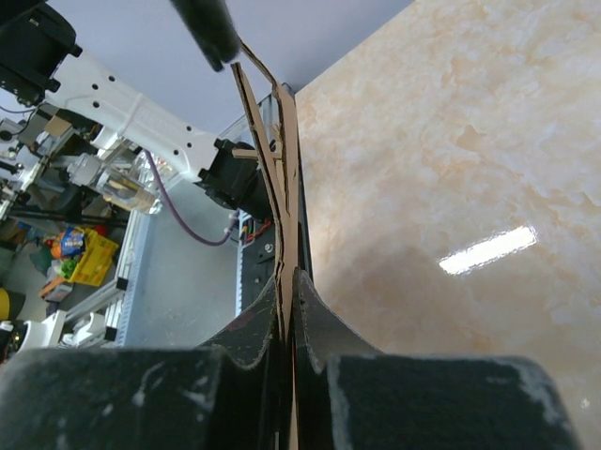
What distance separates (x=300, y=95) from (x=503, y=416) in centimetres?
74.2

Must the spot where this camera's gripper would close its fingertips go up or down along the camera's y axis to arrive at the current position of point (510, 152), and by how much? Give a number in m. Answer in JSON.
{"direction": "up", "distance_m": 0.100}

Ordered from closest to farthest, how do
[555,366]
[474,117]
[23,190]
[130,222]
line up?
[555,366] < [474,117] < [130,222] < [23,190]

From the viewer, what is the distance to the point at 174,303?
0.70 m

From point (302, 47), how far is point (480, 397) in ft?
2.54

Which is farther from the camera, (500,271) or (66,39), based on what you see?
(66,39)

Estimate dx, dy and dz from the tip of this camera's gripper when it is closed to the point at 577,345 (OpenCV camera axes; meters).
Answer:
(0.219, 0.071, 0.134)

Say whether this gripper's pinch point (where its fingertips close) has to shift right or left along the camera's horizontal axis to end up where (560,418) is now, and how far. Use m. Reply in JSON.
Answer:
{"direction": "right", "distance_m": 0.026}

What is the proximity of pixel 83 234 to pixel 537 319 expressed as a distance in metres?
3.27

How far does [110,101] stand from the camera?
42.6 centimetres

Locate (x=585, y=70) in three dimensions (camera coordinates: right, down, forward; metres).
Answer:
(0.288, -0.159, 0.368)

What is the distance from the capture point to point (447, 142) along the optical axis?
1.454ft

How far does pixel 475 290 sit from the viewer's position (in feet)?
1.15

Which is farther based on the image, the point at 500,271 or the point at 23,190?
the point at 23,190

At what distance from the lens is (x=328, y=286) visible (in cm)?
47.3

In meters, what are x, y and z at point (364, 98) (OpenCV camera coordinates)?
(0.102, -0.205, 0.582)

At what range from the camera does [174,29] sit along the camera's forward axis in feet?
2.19

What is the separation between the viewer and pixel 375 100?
0.56 metres

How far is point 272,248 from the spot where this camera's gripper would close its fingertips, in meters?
0.41

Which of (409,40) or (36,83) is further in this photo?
(409,40)

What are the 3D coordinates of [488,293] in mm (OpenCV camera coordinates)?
(176, 62, 342)

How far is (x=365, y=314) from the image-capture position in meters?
0.42

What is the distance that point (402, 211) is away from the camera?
1.463ft

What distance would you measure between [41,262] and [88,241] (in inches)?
34.19

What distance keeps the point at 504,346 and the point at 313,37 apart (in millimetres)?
623

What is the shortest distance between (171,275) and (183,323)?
0.463ft

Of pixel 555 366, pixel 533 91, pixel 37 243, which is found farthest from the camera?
pixel 37 243
